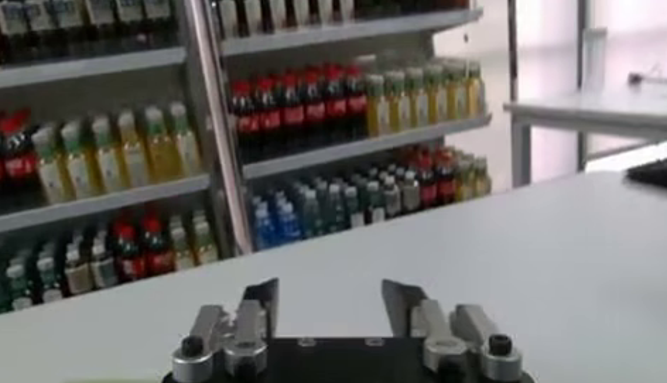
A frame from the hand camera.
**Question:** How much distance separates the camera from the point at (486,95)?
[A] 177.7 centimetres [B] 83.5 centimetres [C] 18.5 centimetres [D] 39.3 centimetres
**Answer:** [A] 177.7 centimetres

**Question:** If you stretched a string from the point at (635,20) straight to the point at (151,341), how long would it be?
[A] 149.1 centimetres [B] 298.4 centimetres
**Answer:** [B] 298.4 centimetres

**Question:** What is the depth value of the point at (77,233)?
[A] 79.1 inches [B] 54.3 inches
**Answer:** [B] 54.3 inches

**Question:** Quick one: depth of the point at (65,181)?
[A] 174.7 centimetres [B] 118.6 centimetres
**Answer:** [B] 118.6 centimetres

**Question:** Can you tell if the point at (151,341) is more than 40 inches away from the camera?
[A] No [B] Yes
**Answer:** [A] No

